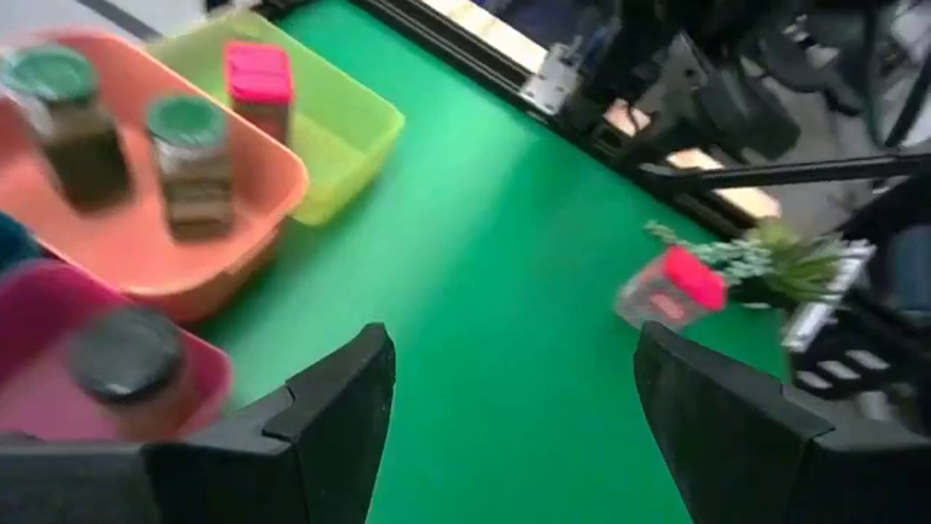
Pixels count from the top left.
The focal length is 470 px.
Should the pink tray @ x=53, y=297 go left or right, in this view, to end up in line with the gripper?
right

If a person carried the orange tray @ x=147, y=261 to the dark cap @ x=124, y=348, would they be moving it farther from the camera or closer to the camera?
closer

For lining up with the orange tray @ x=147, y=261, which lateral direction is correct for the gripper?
left

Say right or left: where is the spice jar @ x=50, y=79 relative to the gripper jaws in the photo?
left

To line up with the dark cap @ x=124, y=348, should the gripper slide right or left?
left

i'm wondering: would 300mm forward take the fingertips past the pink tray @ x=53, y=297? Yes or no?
yes

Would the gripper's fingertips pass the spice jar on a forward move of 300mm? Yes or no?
yes

